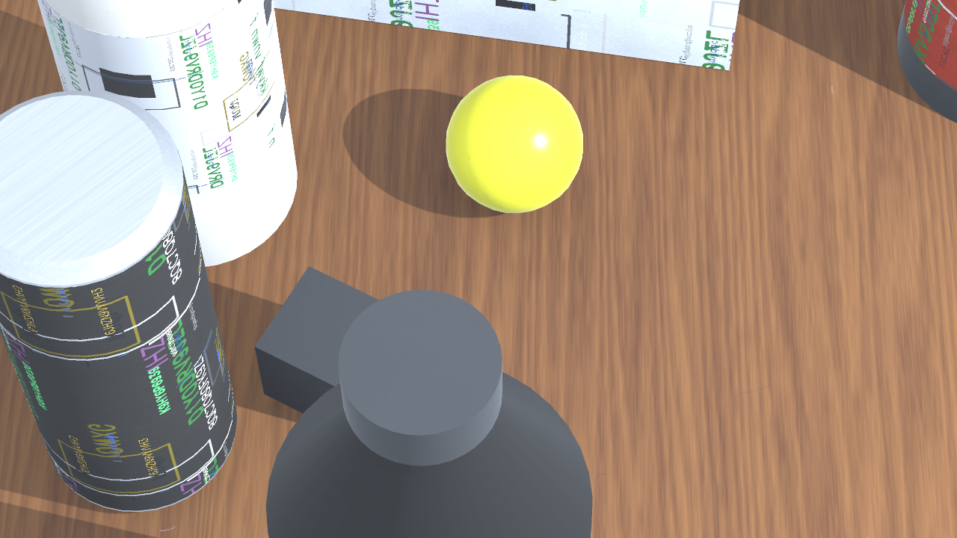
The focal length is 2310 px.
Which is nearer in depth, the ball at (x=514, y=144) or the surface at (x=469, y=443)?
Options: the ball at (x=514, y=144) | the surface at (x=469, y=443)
the surface at (x=469, y=443)
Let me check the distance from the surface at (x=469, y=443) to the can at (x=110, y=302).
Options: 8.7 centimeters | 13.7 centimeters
13.7 centimeters
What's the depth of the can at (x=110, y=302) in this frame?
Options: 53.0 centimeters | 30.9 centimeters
53.0 centimeters
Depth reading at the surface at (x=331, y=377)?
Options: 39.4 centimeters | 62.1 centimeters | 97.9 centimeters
62.1 centimeters
